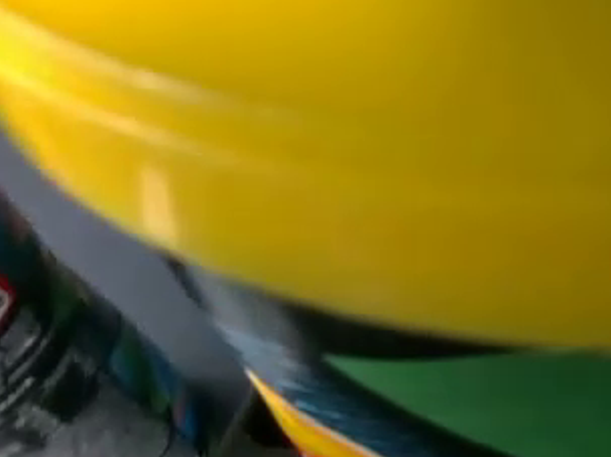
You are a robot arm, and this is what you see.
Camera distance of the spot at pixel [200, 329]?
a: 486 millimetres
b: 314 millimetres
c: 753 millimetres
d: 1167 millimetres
b
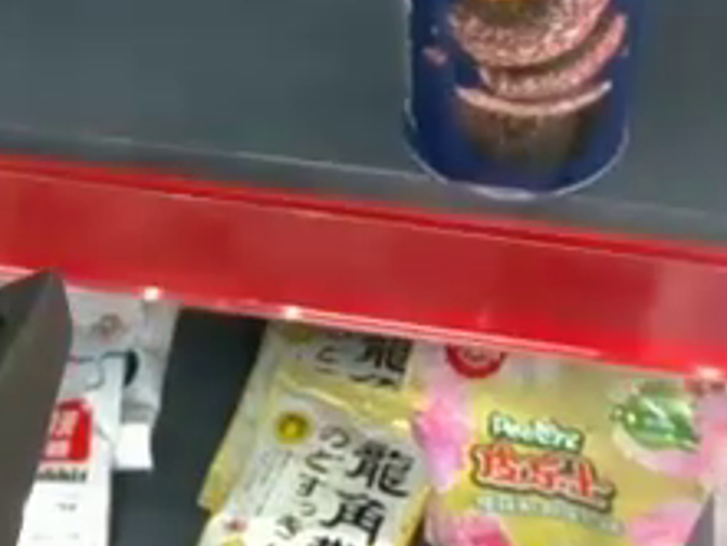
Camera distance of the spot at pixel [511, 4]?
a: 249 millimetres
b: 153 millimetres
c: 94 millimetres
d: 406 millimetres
a
